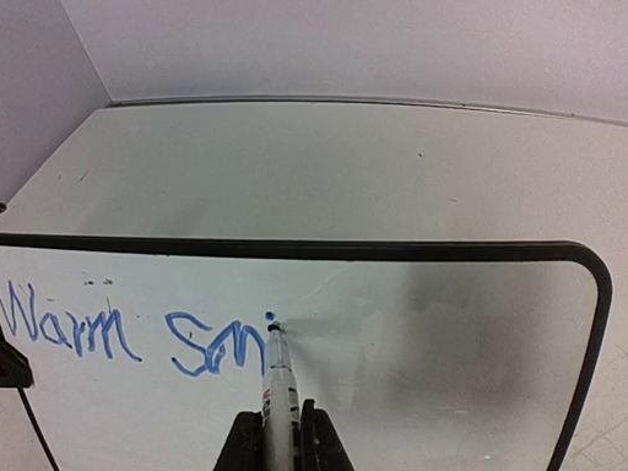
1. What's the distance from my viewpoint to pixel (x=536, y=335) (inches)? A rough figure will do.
Pixel (x=536, y=335) sits about 5 in away.
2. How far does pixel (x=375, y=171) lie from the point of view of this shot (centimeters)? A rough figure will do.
Pixel (x=375, y=171) sits about 45 cm away.
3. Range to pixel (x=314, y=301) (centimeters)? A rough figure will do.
The camera is 15 cm from pixel (x=314, y=301).
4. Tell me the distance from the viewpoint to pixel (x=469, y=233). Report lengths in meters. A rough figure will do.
It's about 0.37 m away.
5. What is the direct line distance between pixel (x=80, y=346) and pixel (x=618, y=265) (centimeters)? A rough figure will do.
Somewhere around 41 cm.
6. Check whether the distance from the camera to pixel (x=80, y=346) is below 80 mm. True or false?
false
